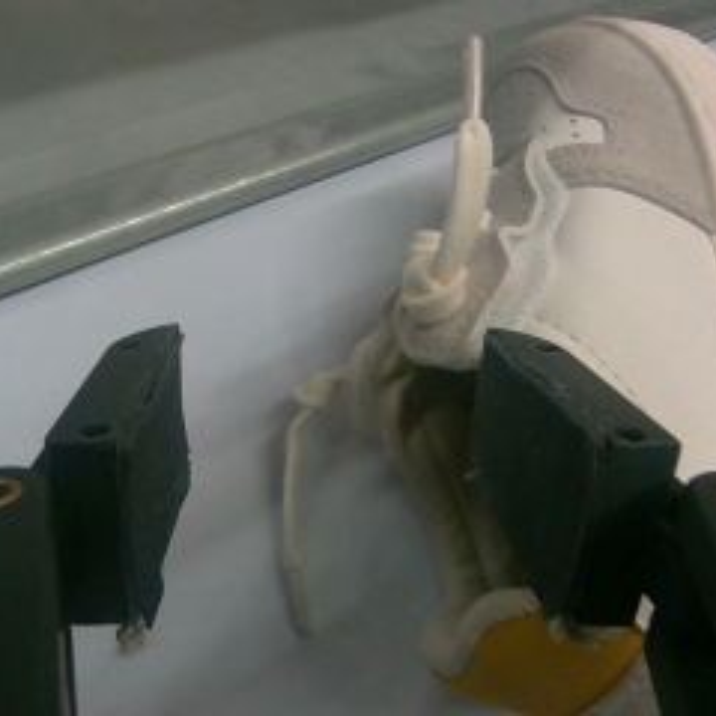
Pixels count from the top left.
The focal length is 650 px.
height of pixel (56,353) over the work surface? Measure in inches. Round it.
0 inches
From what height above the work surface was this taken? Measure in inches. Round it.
5 inches
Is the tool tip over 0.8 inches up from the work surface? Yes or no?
yes
